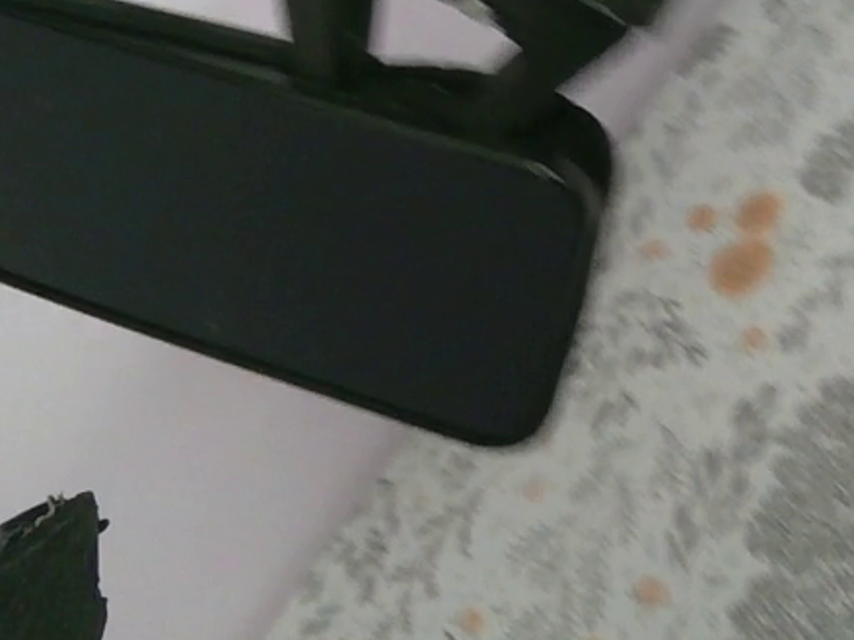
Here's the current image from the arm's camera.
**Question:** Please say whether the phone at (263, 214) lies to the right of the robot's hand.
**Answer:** no

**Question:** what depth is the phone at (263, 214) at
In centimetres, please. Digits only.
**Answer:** 16.8

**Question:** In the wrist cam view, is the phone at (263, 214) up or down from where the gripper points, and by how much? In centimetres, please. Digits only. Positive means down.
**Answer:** -0.5

